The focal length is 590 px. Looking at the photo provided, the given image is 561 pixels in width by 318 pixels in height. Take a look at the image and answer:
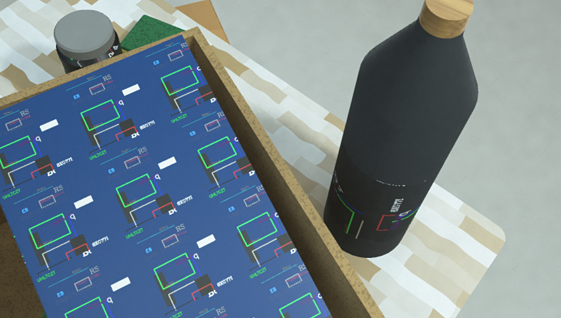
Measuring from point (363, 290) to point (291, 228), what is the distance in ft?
0.334

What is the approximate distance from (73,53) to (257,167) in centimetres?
21.7

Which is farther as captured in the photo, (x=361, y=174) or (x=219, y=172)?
(x=361, y=174)

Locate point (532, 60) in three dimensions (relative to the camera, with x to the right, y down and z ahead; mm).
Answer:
(804, -314, 1897)

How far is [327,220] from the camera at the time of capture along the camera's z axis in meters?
0.611

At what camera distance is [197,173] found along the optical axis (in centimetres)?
43.6

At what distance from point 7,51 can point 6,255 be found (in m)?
0.271

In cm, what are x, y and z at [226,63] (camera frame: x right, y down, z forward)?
(-6.7, -11.7, 73.4)

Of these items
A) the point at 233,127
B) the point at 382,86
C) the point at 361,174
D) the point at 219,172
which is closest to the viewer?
the point at 382,86

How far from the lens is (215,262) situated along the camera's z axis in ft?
1.371

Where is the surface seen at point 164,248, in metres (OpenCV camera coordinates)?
(-0.082, 0.063, 0.418)

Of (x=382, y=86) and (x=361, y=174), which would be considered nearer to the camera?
(x=382, y=86)

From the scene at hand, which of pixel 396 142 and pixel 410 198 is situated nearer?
pixel 396 142

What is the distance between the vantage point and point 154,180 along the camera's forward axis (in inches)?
17.00

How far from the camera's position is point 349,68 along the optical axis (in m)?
1.843

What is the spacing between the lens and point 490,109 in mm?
1787

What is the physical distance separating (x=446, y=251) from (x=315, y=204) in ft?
0.477

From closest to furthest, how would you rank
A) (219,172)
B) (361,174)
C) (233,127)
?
(219,172) < (361,174) < (233,127)

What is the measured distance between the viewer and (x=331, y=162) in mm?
668

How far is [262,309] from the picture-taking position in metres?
0.411

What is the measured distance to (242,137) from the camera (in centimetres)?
52.1

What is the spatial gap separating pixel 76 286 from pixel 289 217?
173mm
